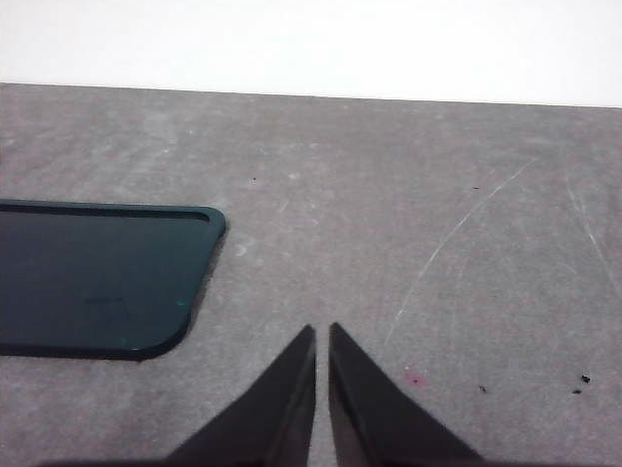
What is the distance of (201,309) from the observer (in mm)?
297

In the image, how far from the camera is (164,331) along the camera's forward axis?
271mm

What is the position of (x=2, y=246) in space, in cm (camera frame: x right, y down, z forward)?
(-23.2, 1.0, 34.2)

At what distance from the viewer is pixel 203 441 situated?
72 mm

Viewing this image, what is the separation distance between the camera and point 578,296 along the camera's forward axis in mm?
318

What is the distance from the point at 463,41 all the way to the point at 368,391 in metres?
0.66

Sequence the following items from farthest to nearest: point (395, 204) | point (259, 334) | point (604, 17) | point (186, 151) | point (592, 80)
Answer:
1. point (592, 80)
2. point (604, 17)
3. point (186, 151)
4. point (395, 204)
5. point (259, 334)

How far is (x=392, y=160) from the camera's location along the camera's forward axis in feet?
1.66

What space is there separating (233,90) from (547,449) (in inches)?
24.48

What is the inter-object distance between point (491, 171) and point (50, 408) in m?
0.45

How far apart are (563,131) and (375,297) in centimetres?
45.1

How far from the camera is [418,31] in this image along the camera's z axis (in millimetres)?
633

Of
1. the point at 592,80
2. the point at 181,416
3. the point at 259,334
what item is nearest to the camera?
the point at 181,416

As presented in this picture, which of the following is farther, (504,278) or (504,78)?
(504,78)

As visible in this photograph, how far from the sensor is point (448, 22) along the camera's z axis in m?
0.62

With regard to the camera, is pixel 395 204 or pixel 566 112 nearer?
pixel 395 204

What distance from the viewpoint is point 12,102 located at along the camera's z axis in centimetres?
62.6

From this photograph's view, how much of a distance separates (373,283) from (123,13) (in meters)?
0.56

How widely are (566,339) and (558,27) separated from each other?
52.3cm

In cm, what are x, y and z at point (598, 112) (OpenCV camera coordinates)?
(43.5, -18.3, 67.1)

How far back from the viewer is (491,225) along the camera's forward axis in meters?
0.40

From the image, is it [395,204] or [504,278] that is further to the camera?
[395,204]

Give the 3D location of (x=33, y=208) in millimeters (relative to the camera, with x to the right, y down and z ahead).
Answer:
(-235, -22, 387)
